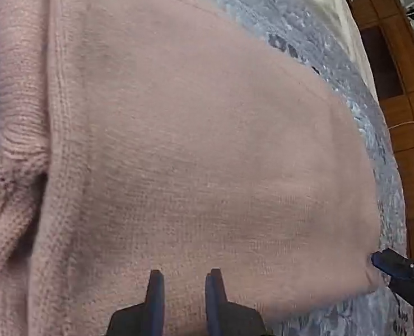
I want to know how far the folded pink knitted sweater located at x=185, y=125 is from the camera.
A: 17.8 cm
B: 8.7 cm
C: 4.3 cm
D: 2.1 cm
Answer: A
I want to know how far the surface at x=119, y=276 is from the camera.
A: 12.7 cm
B: 6.8 cm
Answer: A
I want to know how far the surface at x=283, y=307 is from the camera.
A: 20.2 cm
B: 41.8 cm
Answer: A
I want to know how far the surface at x=270, y=216 is from the camera.
A: 21.6 cm
B: 33.7 cm
C: 52.7 cm
D: 82.4 cm
Answer: A
I want to know how far the surface at x=390, y=129 is from the camera.
A: 539.0 cm
B: 367.6 cm
C: 171.0 cm
D: 250.7 cm
Answer: C
